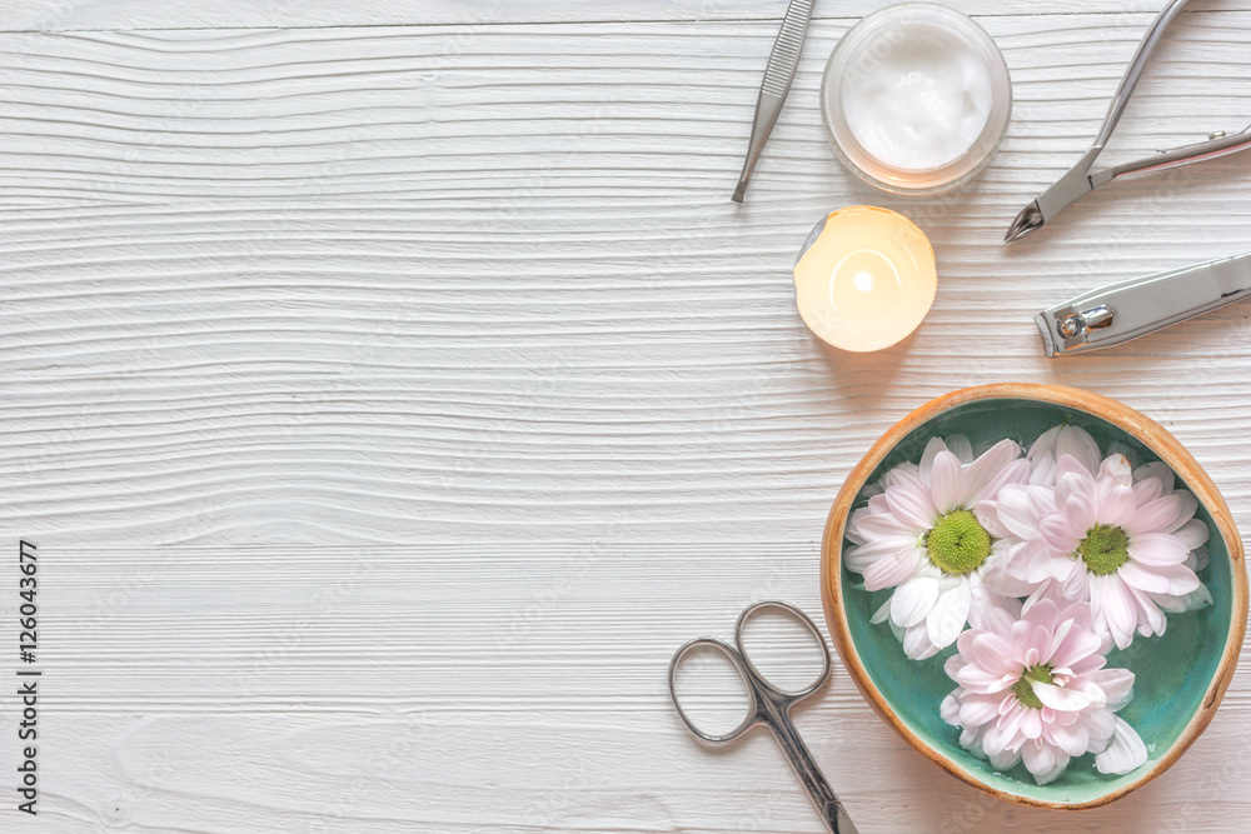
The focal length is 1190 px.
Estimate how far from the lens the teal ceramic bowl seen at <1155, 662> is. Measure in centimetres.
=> Maybe 30.0 centimeters.
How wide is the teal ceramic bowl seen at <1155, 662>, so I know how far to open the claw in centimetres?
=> Somewhere near 10.6 centimeters.
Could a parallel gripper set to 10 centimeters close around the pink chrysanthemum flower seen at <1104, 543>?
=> yes
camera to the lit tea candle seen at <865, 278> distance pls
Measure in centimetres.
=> Estimated at 32.1 centimeters.
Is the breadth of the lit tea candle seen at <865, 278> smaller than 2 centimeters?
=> no
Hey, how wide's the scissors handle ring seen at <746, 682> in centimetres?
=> I'd say 2.3 centimeters.
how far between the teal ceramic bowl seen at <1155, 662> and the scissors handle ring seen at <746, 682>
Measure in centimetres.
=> I'd say 10.4 centimeters.
